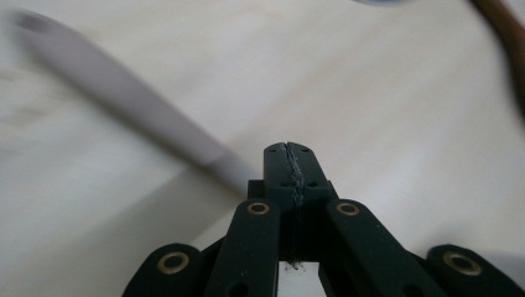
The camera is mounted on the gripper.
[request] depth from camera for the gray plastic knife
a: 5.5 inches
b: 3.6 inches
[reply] a: 5.5 inches
